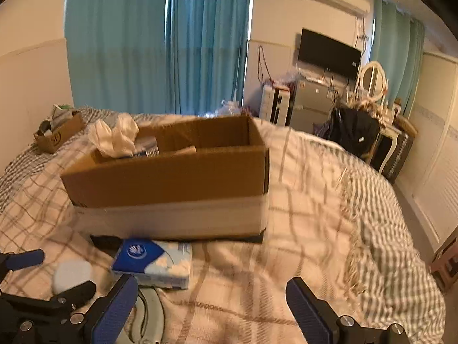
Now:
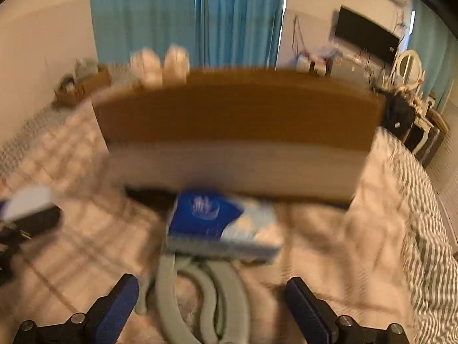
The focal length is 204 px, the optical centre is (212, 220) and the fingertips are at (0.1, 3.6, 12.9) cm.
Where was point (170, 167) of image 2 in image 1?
[116, 223]
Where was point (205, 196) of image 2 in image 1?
[138, 244]
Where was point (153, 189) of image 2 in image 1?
[109, 236]
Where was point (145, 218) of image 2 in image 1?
[104, 260]
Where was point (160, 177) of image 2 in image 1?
[111, 230]
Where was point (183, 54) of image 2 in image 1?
[127, 124]
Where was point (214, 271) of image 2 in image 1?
[144, 295]
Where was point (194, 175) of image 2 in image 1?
[133, 228]
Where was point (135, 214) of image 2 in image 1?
[97, 257]
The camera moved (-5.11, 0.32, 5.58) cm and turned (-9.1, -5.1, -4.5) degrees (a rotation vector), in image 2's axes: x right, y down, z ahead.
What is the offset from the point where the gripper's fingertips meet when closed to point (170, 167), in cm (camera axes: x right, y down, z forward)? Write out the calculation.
In image 1: (116, 223)
Lens distortion: too large to triangulate
Depth ≈ 14.9 cm
Right of the camera ≈ -3.2 cm
Down from the camera ≈ -4.0 cm
Offset = (right, down, depth) - fingertips = (-3.2, -4.0, 14.9) - (0.1, 3.6, 12.9) = (-3.3, -7.6, 2.0) cm
Would closing now pinch that exact spot? no
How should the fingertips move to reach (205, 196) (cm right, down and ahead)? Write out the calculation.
In image 1: (138, 244)
Lens distortion: too large to triangulate
Depth ≈ 14.7 cm
Right of the camera = (x - centre x) * depth / focal length = (205 - 212) * 14.7 / 204 = -0.5 cm
Down from the camera = (y - centre y) * depth / focal length = (196 - 220) * 14.7 / 204 = -1.7 cm
Offset = (right, down, depth) - fingertips = (-0.5, -1.7, 14.7) - (0.1, 3.6, 12.9) = (-0.6, -5.3, 1.8) cm
Would closing now pinch that exact spot? no
